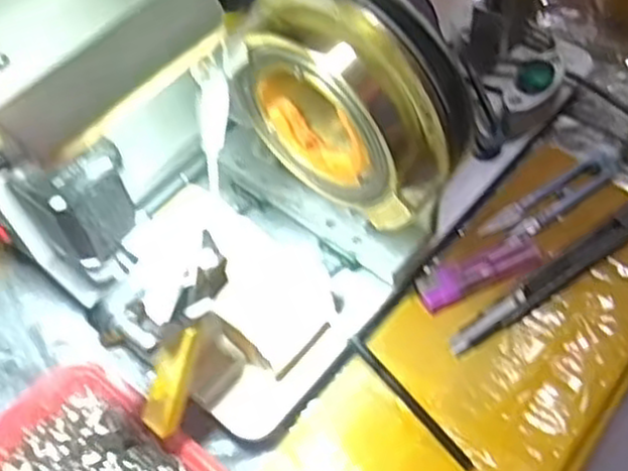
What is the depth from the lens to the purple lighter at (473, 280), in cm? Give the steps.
Edges: (419, 297), (536, 244)
True size parallel to the image plane: about 7.6 cm
Size in pixels = sqrt((536 - 419)^2 + (297 - 244)^2) = 128 px
Focal length: about 780 px
Distance from the camera = focal length * true size / size in pixels = 780 * 7.6 / 128 = 46.3 cm
